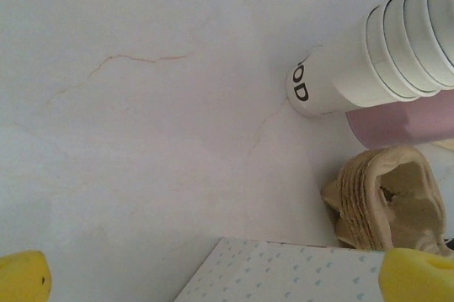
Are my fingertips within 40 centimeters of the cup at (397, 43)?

yes

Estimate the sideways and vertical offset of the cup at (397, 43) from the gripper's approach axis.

right by 13.5 centimeters, up by 3.4 centimeters

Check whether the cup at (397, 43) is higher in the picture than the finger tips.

yes

